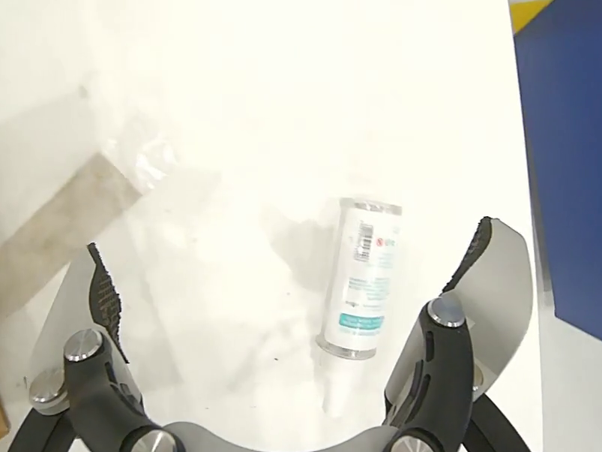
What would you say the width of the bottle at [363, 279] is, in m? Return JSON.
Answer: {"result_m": 0.036}
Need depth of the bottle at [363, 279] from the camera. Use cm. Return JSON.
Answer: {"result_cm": 20.8}
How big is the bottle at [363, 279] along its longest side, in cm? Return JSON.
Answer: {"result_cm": 9.4}
